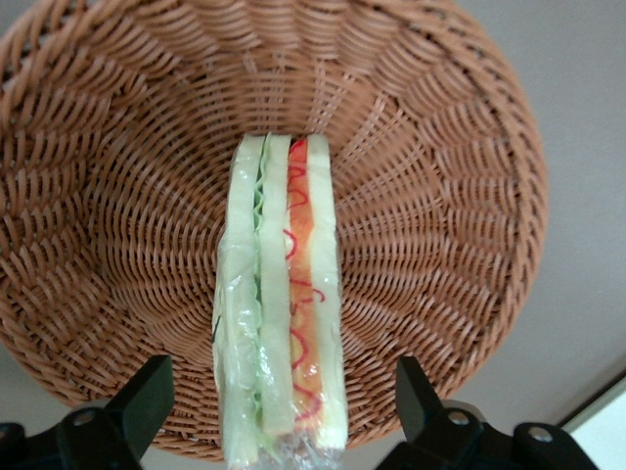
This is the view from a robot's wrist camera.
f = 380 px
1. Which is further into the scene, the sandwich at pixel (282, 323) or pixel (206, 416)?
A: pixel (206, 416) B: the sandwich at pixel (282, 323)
A: pixel (206, 416)
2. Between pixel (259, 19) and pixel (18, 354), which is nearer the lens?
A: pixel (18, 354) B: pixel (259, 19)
B: pixel (259, 19)
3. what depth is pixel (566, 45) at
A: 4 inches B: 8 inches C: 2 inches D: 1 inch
B: 8 inches
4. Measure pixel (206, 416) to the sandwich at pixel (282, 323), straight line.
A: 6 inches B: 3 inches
A: 6 inches
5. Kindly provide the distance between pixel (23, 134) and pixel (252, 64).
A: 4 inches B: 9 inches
A: 4 inches
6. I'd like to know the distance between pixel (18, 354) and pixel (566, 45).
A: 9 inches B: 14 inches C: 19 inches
B: 14 inches
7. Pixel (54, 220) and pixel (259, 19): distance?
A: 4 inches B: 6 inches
B: 6 inches
